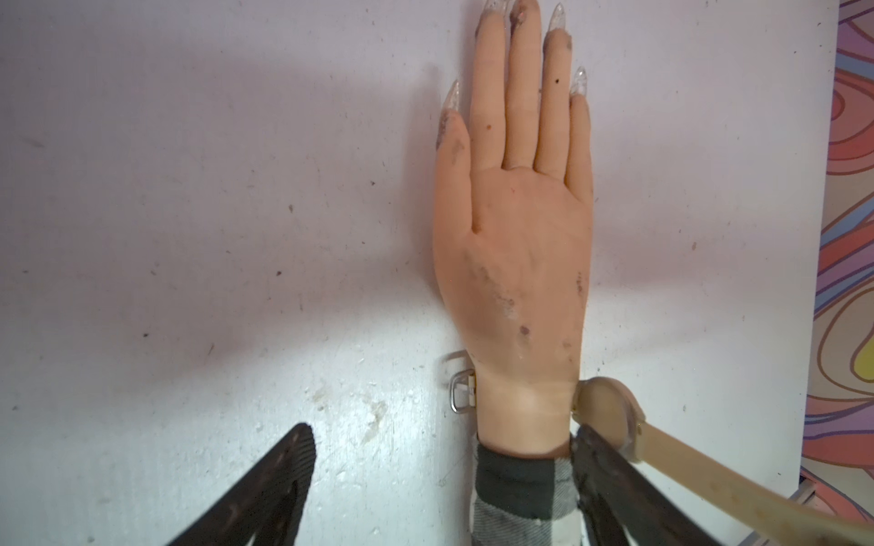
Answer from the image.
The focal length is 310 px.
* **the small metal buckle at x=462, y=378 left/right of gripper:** Right.
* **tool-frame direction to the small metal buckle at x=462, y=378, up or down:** Down.
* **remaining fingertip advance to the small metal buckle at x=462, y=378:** 60 mm.
